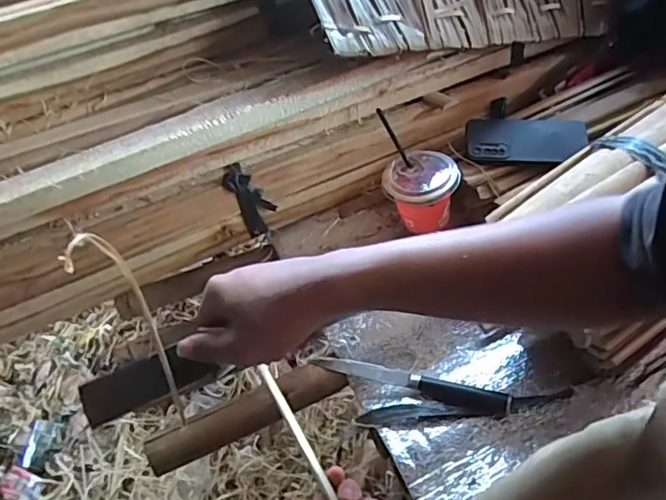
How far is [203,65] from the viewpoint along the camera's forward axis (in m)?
0.72

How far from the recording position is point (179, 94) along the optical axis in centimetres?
70.7

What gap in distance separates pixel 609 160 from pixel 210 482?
0.87 metres

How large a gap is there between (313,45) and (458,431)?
0.51m

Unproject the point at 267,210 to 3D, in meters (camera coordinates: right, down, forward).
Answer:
(-0.087, -0.053, 0.745)

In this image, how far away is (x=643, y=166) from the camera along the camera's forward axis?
1.866 feet

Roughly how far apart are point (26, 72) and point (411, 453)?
632 millimetres

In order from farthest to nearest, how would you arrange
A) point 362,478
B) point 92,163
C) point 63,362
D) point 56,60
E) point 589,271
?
1. point 63,362
2. point 362,478
3. point 56,60
4. point 92,163
5. point 589,271

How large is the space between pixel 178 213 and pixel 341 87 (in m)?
0.26

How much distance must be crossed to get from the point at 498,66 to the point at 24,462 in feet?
3.82

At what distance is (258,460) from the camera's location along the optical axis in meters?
1.06

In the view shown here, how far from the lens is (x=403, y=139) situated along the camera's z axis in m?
0.79

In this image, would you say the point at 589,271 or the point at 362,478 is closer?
the point at 589,271

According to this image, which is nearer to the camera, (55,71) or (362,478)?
(55,71)

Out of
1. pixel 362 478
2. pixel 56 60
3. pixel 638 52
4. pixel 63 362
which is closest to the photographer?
pixel 56 60

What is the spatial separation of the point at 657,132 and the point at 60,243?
69.3 cm

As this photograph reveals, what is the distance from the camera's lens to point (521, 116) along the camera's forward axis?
762 millimetres

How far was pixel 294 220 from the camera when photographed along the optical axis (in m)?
0.78

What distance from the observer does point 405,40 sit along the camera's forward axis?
2.146ft

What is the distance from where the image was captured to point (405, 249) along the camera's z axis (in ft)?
1.26

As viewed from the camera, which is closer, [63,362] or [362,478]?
[362,478]

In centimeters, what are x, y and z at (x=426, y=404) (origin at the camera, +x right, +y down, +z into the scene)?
(10.0, 16.3, 57.9)

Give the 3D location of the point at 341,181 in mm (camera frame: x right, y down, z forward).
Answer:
(12, -96, 771)
